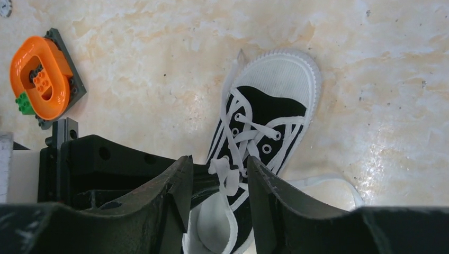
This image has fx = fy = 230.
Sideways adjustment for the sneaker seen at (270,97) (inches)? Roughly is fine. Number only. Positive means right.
+2
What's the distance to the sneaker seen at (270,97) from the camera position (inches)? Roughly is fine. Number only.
9
